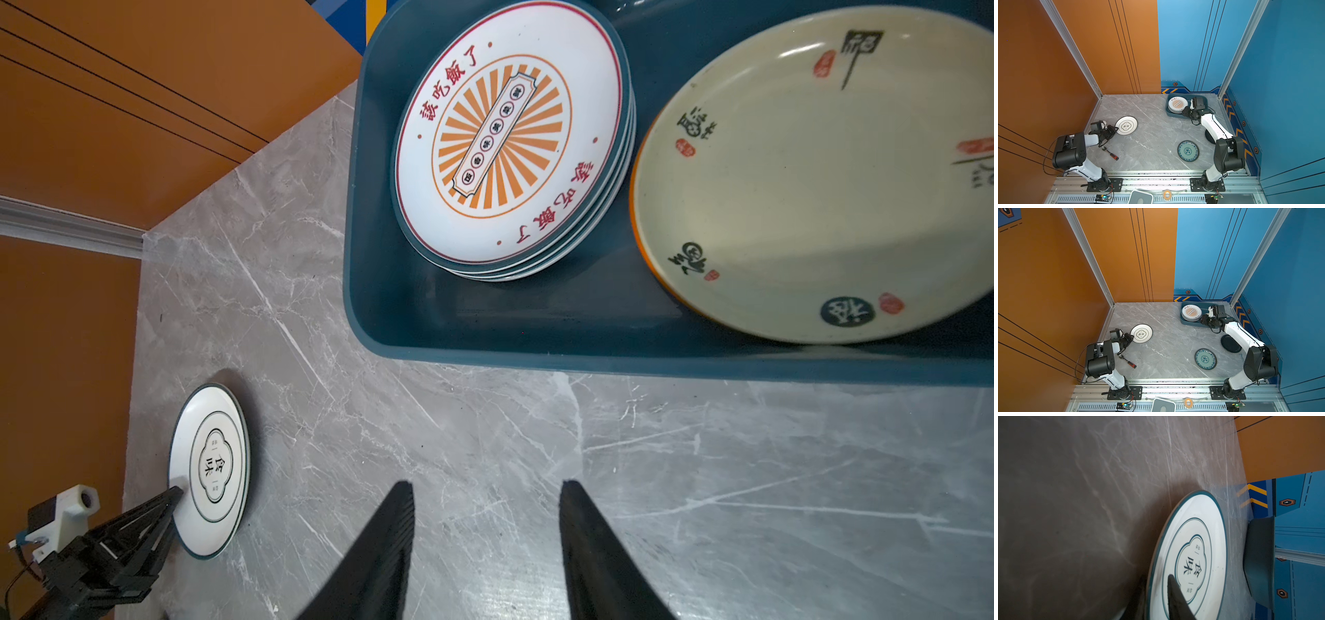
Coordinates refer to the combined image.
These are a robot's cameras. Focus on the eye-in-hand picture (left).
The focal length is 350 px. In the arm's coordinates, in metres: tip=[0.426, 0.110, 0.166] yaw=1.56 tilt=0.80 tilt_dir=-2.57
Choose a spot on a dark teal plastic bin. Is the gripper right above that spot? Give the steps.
Dark teal plastic bin: pixel (537, 360)
Going straight down, the gripper lands at: (597, 420)
Offset right in the image ≈ -0.011 m
Offset up in the image ≈ 0.036 m
Image right, in the arm's axes = (cos(yaw), sin(yaw)) = (cos(1.56), sin(1.56)) = (0.011, 1.000)
Image up, in the arm's axes = (-sin(yaw), cos(yaw)) = (-1.000, 0.011)
Move = offset right × image right + offset up × image up = -0.011 × (0.011, 1.000) + 0.036 × (-1.000, 0.011) = (-0.036, -0.011) m
Target = tip + move = (0.426, 0.110) + (-0.036, -0.011) = (0.390, 0.099) m
Distance to move = √((-0.036)² + (-0.011)²) = 0.038 m
Lined up (within 0.02 m)? 0.038 ≥ 0.02, so no
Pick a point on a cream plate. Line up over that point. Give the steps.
Cream plate: pixel (807, 177)
Going straight down, the gripper lands at: (597, 420)
Offset right in the image ≈ 0.116 m
Offset up in the image ≈ 0.120 m
Image right, in the arm's axes = (cos(yaw), sin(yaw)) = (cos(1.56), sin(1.56)) = (0.011, 1.000)
Image up, in the arm's axes = (-sin(yaw), cos(yaw)) = (-1.000, 0.011)
Move = offset right × image right + offset up × image up = 0.116 × (0.011, 1.000) + 0.120 × (-1.000, 0.011) = (-0.119, 0.117) m
Target = tip + move = (0.426, 0.110) + (-0.119, 0.117) = (0.307, 0.227) m
Distance to move = √((-0.119)² + 0.117²) = 0.167 m
Lined up before the move (within 0.02 m)? 0.167 ≥ 0.02, so no
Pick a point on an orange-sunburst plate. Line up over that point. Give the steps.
Orange-sunburst plate: pixel (511, 135)
Going straight down, the gripper lands at: (597, 420)
Offset right in the image ≈ -0.038 m
Offset up in the image ≈ 0.179 m
Image right, in the arm's axes = (cos(yaw), sin(yaw)) = (cos(1.56), sin(1.56)) = (0.011, 1.000)
Image up, in the arm's axes = (-sin(yaw), cos(yaw)) = (-1.000, 0.011)
Move = offset right × image right + offset up × image up = -0.038 × (0.011, 1.000) + 0.179 × (-1.000, 0.011) = (-0.179, -0.036) m
Target = tip + move = (0.426, 0.110) + (-0.179, -0.036) = (0.247, 0.074) m
Distance to move = √((-0.179)² + (-0.036)²) = 0.183 m
Lined up before the move (within 0.02 m)? 0.183 ≥ 0.02, so no
